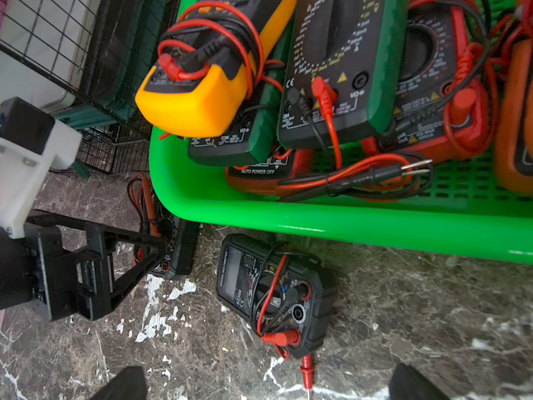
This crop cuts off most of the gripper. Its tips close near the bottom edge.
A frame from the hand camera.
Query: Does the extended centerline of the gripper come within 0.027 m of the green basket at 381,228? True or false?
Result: false
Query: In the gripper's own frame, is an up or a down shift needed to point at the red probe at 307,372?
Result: In the gripper's own frame, pointing straight at the red probe at 307,372 requires the gripper to move down.
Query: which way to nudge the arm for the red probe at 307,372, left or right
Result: Right, I think.
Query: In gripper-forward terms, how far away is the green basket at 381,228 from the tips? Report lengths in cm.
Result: 5.4 cm in the pointing direction.
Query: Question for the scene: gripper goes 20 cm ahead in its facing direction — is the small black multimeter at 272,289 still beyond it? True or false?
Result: false
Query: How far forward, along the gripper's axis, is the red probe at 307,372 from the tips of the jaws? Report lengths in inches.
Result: Something like 3.5 in.
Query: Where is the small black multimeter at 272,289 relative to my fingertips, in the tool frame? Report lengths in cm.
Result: Move 0.3 cm right, 3.7 cm down and 9.7 cm forward.
